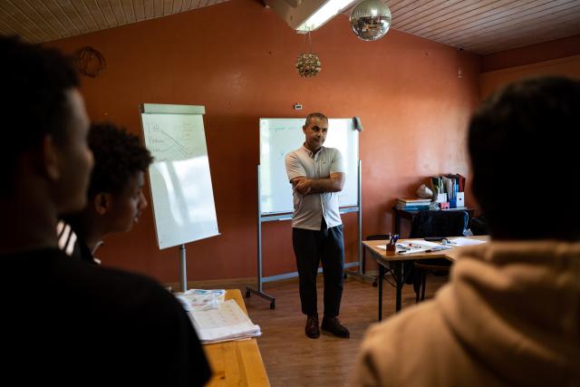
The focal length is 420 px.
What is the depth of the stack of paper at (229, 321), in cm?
163.4
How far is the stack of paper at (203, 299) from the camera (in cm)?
188.5
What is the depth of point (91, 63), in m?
3.859
